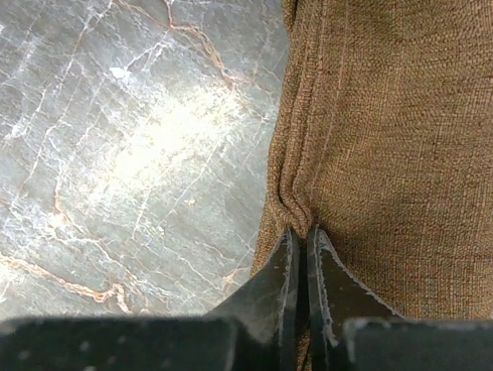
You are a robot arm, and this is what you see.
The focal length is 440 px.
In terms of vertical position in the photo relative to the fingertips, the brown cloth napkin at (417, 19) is further up.
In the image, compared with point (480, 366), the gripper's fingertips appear higher.
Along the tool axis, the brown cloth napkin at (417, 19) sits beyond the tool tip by 4.4cm.
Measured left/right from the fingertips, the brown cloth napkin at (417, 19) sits 3.5cm to the right.
